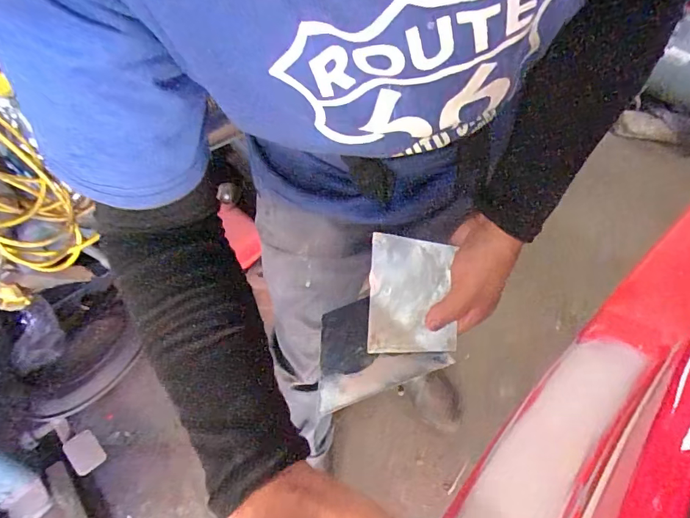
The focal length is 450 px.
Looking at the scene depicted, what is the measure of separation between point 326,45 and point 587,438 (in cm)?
25.3

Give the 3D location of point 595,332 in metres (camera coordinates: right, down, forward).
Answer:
(0.169, 0.050, 0.304)

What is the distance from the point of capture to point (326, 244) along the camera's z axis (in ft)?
1.950

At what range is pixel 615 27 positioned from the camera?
1.118 feet

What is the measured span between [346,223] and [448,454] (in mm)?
718

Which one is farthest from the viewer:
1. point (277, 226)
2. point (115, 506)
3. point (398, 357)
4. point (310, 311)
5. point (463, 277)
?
point (115, 506)

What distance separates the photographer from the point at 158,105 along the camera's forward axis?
25.7cm

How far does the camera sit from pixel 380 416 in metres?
1.101

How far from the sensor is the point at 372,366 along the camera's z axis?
0.464m

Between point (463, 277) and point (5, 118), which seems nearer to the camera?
point (463, 277)

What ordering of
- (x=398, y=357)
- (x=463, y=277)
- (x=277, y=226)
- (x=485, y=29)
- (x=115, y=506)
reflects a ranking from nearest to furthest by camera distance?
(x=485, y=29) → (x=463, y=277) → (x=398, y=357) → (x=277, y=226) → (x=115, y=506)

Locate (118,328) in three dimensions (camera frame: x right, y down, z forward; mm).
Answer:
(-558, 171, 1127)

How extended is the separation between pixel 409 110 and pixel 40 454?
1.139 metres

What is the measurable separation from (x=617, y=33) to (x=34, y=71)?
391mm

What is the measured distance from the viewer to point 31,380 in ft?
3.677

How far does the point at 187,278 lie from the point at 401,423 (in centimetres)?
90.4

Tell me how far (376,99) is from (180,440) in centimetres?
104.7

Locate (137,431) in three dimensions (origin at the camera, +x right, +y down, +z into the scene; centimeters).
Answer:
(-51.5, 42.9, 113.8)

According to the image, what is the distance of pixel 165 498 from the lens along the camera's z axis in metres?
1.009

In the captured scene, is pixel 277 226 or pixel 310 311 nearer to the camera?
pixel 277 226

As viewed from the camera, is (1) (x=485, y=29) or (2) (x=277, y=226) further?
(2) (x=277, y=226)

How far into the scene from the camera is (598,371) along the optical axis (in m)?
0.279

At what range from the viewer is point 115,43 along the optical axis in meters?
0.229
